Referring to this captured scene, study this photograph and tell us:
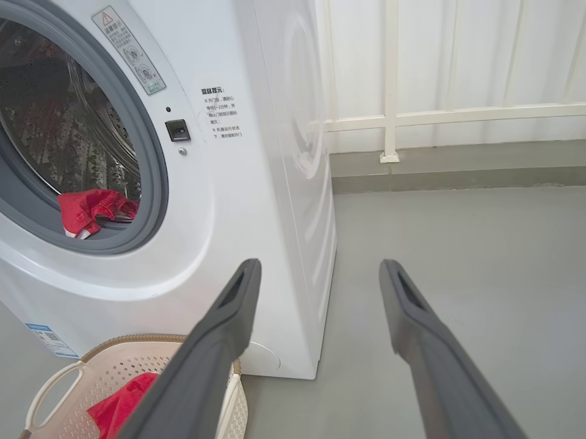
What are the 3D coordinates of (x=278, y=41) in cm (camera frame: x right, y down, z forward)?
(-1.6, -19.4, 32.5)

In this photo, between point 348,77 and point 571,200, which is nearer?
point 571,200

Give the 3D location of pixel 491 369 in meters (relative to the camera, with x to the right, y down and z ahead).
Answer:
(0.342, 0.259, 0.490)

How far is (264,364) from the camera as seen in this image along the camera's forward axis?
20.16 inches

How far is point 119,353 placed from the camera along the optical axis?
527mm

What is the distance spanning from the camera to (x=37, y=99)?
0.532m

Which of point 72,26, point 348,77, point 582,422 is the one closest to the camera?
point 72,26

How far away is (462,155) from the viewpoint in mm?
1079

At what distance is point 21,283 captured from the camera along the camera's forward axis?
52.0 centimetres

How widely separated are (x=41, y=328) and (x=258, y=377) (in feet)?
1.438

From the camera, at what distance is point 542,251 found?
0.691 m

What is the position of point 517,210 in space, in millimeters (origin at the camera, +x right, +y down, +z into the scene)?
(662, -26, 838)

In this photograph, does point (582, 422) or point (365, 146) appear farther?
point (365, 146)

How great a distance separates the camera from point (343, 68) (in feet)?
3.438

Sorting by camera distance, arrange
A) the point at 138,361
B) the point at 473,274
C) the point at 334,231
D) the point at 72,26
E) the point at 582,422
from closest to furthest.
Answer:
the point at 72,26, the point at 582,422, the point at 138,361, the point at 473,274, the point at 334,231

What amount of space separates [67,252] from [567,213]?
1.171 m

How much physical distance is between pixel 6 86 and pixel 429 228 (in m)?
0.941

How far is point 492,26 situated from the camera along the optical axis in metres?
0.893

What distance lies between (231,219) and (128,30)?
20.5 centimetres

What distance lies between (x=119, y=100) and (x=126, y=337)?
39.6 cm

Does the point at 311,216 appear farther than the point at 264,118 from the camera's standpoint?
Yes

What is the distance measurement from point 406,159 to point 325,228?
643mm

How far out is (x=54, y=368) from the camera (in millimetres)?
669
